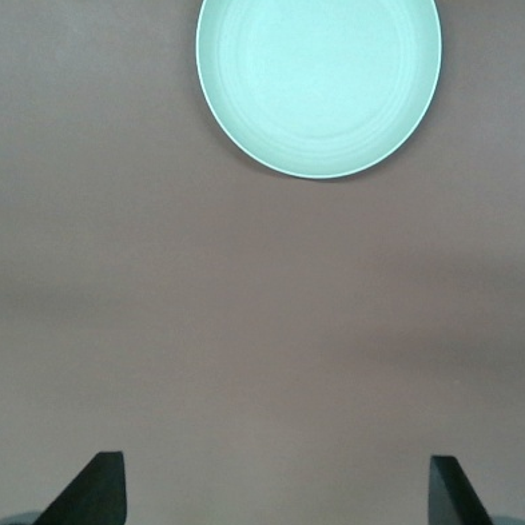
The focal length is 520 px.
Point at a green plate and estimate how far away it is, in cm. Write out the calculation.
Location: (318, 63)
Endpoints: (197, 67), (440, 67)
Size in the image = 440 - 197 = 243 px
Real size ≈ 22.6 cm
Distance = focal length * real size / size in the image = 520 * 22.6 / 243 = 48.4 cm
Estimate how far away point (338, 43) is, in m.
0.490
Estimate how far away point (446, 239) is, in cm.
54.7
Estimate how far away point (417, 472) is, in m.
0.631
